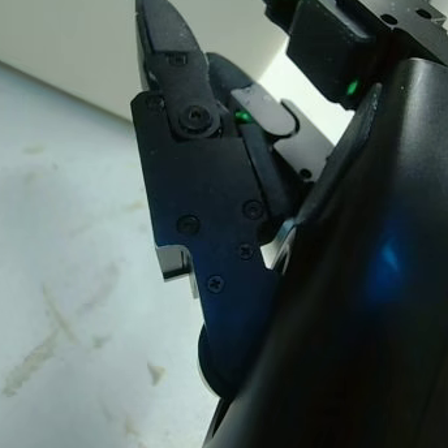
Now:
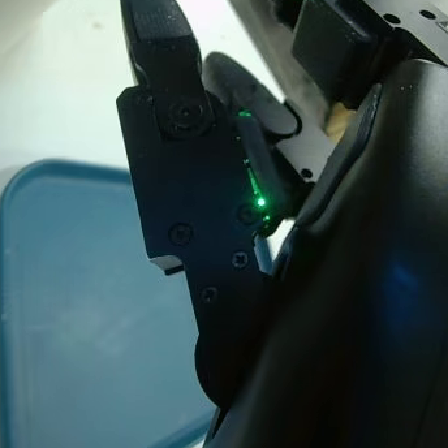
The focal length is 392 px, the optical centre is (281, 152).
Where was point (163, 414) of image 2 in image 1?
hidden
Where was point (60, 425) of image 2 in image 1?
hidden
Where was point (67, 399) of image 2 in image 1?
hidden
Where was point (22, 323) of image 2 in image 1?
hidden
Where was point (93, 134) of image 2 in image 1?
hidden
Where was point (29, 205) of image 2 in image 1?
hidden
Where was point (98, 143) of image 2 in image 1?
hidden
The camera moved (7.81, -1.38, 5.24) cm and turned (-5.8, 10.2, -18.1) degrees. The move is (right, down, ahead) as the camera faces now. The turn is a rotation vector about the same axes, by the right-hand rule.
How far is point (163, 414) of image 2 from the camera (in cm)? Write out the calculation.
Same point in image 1: hidden, so can't triangulate
Estimated depth ≈ 23.2 cm
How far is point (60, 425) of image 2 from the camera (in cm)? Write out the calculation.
Same point in image 1: hidden, so can't triangulate
Estimated depth ≈ 18.5 cm
